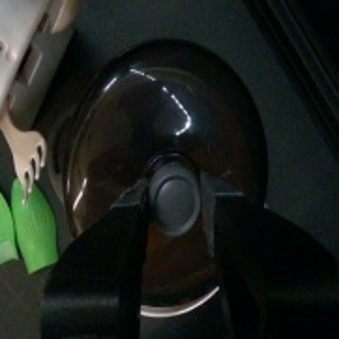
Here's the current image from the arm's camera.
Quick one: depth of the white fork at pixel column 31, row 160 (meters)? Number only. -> 0.146
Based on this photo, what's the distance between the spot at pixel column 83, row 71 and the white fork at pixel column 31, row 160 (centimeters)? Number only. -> 9.4
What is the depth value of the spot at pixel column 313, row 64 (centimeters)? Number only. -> 22.0
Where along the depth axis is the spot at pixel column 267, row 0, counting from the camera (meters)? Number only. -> 0.222
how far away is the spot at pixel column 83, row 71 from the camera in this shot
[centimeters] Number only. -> 22.4
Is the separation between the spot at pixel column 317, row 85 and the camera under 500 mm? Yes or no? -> yes
